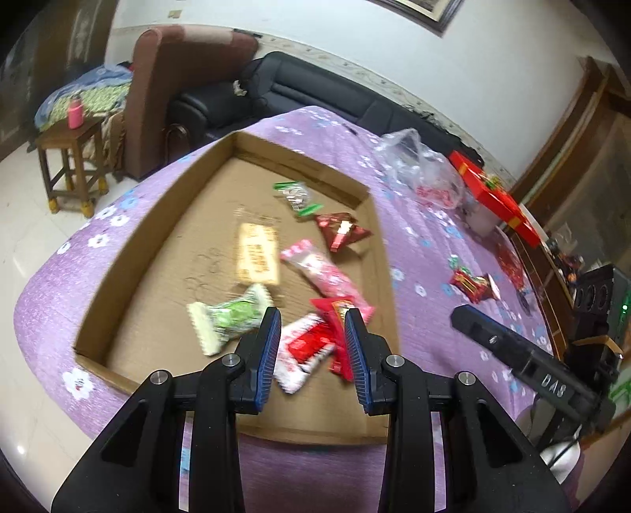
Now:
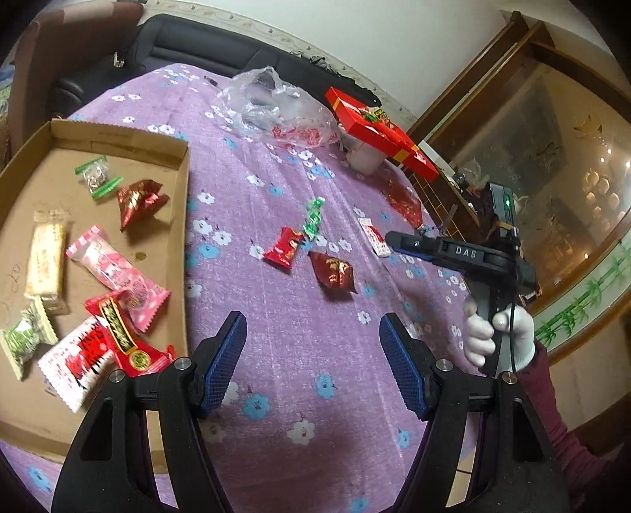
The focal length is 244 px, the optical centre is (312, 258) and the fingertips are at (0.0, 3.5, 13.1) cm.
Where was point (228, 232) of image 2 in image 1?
[401, 271]
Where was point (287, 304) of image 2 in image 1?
[439, 334]
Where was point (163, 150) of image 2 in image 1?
[347, 190]
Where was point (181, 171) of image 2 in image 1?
[361, 211]
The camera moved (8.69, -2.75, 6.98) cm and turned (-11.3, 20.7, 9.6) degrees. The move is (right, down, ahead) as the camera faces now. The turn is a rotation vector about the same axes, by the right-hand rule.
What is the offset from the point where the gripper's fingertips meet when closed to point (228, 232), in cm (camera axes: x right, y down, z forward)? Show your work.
Match in image 1: (401, 271)
Lens distortion: too large to triangulate
Estimated depth ≈ 24.9 cm
Right of the camera ≈ -9.0 cm
Down from the camera ≈ -2.8 cm
From the fingertips = (right, down, depth) - fingertips = (-9.0, -2.8, 24.9) - (0.0, 3.5, 13.1) = (-9.0, -6.3, 11.8) cm
Between the fingers? no
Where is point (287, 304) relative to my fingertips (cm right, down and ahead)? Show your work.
Match in image 1: (439, 334)
Lens distortion: too large to triangulate
Estimated depth ≈ 24.0 cm
Right of the camera = (x - centre x) × depth / focal length = (287 - 312) × 24.0 / 244 = -2.5 cm
Down from the camera = (y - centre y) × depth / focal length = (304 - 258) × 24.0 / 244 = 4.5 cm
From the fingertips = (right, down, depth) - fingertips = (-2.5, 4.5, 24.0) - (0.0, 3.5, 13.1) = (-2.5, 1.0, 10.9) cm
Between the fingers? no
